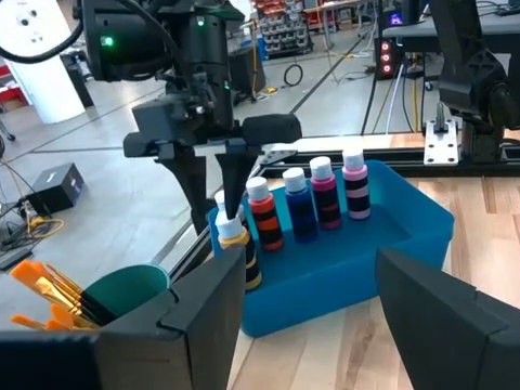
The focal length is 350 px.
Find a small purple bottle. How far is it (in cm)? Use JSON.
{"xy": [354, 171], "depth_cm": 46.2}
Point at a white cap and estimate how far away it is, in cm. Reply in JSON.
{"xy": [294, 174], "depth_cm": 44.2}
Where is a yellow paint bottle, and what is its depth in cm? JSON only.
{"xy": [234, 234], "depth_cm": 38.7}
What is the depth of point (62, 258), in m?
2.177
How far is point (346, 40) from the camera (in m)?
5.570
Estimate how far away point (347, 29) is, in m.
5.747
